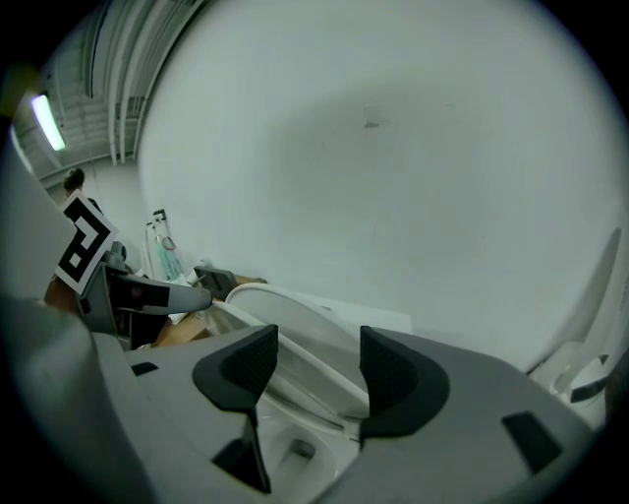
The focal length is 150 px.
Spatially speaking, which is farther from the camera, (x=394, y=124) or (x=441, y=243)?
(x=441, y=243)

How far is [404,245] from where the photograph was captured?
0.281 m

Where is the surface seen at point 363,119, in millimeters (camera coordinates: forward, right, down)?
(223, 91, -260)

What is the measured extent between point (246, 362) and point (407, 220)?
1.041 ft

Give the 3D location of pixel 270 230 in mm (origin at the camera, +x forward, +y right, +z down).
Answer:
(437, -137, -71)

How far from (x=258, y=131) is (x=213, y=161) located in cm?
27.3

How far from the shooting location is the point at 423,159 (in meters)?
0.207

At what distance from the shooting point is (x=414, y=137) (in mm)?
198

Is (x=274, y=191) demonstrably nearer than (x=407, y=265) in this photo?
No

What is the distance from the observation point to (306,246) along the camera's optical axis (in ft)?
1.302

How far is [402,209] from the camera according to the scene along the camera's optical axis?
0.258m

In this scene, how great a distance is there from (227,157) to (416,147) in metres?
0.548

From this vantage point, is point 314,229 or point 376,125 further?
point 314,229

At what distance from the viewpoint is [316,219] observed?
35.2cm

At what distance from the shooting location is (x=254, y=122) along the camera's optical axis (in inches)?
12.77

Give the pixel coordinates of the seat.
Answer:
(317, 363)

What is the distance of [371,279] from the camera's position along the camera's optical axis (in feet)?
1.124

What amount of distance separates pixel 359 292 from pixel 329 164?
31.4 cm
